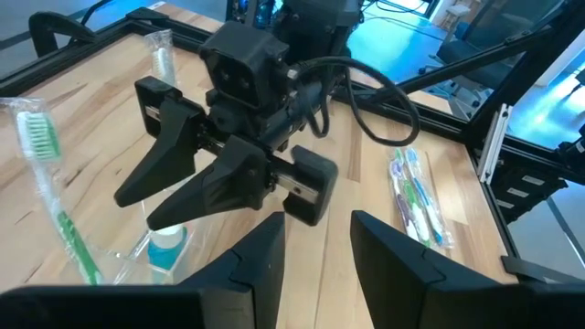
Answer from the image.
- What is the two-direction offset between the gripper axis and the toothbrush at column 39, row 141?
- Along its own axes, the gripper should go toward the toothbrush at column 39, row 141 by 15.9 cm left and 1.1 cm up.
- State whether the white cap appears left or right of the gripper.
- To center on the white cap, the arm must translate left.
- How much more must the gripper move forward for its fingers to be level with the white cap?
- Along the tool axis, the white cap sits beyond the tool tip by 8.9 cm.
